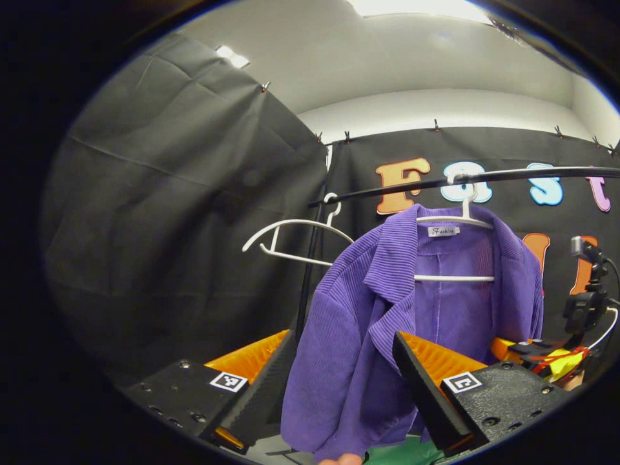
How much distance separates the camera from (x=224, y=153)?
2.007 feet

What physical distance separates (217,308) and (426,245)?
62.6 cm

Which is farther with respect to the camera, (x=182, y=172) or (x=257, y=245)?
(x=257, y=245)

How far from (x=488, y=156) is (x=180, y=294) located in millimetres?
1312

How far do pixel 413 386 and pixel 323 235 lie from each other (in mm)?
952

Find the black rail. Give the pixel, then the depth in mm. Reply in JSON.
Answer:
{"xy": [516, 175], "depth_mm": 172}

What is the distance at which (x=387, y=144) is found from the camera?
954 millimetres

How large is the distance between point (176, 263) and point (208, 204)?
0.722ft

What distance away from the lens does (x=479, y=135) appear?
64.7 centimetres

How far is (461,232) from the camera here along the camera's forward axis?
241mm

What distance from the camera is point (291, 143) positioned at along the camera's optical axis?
896 mm

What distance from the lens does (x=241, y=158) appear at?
67.4 cm

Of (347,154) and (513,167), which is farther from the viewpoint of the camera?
(347,154)

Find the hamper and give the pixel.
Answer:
(397, 453)

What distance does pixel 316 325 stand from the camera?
0.224m

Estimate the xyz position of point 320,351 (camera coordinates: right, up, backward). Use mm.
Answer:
(5, -161, -210)

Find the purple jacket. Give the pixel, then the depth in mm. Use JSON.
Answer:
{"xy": [388, 336], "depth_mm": 175}

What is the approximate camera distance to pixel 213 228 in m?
0.595

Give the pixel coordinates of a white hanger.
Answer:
(462, 223)

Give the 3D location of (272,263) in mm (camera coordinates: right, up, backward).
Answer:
(-148, -135, -796)

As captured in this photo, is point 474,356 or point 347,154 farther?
point 347,154
